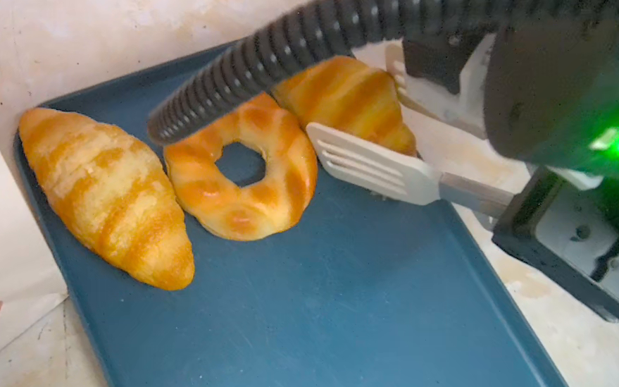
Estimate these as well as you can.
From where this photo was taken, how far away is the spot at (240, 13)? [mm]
403 mm

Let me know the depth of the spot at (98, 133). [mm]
266 mm

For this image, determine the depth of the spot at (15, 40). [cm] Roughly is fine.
32 cm

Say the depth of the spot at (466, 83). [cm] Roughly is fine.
21 cm

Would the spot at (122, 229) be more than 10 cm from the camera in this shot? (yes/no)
yes

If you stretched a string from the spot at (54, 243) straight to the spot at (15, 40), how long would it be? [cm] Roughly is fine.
15 cm

